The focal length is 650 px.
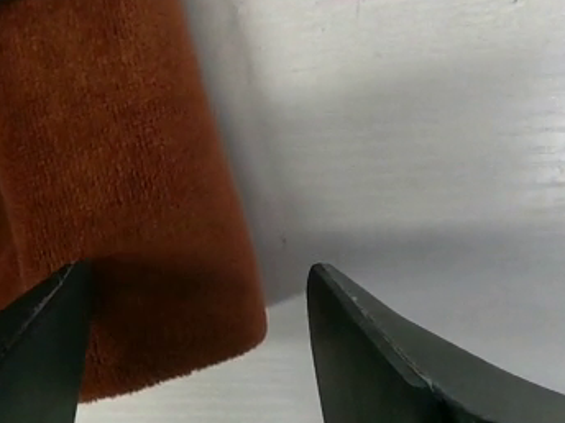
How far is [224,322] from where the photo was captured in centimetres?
15.8

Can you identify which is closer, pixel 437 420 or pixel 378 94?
pixel 437 420

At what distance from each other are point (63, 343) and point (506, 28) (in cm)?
11.9

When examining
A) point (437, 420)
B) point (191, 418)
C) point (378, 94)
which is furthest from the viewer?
point (191, 418)

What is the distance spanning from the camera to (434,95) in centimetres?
16.2

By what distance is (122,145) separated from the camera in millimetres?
145

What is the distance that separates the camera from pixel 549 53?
0.502 ft

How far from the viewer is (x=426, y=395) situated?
0.258ft

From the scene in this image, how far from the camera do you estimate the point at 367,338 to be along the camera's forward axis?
0.10 m

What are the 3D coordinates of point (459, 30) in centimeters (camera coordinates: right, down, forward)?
(4.1, -4.3, 15.6)

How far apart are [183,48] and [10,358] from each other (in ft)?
0.30

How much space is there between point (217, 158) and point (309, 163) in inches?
1.14

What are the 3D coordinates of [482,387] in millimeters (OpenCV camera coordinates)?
(24, 22, 82)

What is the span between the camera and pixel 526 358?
6.90 inches

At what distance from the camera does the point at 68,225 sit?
147mm

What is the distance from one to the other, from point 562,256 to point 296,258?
0.07 meters

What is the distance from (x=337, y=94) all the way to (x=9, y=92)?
0.267 ft

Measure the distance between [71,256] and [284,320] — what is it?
69mm

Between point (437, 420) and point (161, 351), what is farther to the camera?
point (161, 351)

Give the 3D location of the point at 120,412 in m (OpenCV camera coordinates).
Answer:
(-0.056, 0.070, 0.219)

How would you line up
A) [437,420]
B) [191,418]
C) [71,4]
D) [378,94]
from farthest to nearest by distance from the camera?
[191,418] → [378,94] → [71,4] → [437,420]

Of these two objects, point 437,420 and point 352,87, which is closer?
point 437,420

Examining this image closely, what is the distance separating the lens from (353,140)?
170mm
